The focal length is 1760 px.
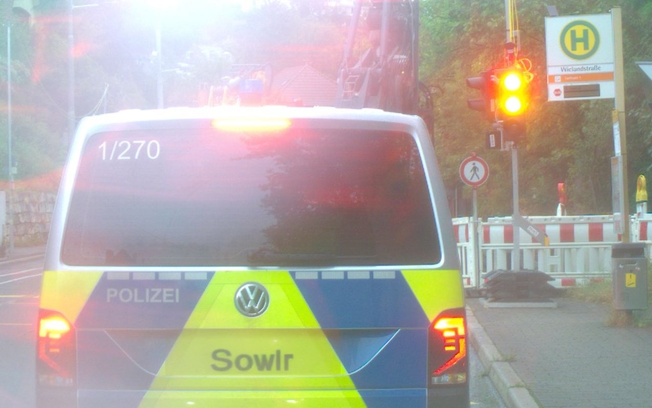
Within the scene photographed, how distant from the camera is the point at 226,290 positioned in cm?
698

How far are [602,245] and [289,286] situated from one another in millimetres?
17476

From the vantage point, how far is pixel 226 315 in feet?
23.0

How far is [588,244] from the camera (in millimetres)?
24096

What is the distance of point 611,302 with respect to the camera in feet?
75.6

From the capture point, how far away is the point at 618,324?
19361 millimetres

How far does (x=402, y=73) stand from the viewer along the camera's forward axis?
2242 inches

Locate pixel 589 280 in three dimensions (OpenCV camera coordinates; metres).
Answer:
(3.57, 1.03, 24.04)

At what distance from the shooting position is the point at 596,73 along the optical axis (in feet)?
63.1

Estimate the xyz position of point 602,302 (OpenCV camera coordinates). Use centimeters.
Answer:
(361, 127, 2317)

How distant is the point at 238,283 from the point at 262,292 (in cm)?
11

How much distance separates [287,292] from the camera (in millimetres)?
6972

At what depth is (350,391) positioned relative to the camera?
698 centimetres

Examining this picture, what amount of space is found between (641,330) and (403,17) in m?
39.1

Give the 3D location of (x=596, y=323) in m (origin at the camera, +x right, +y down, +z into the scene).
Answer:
(3.00, 1.32, 19.64)
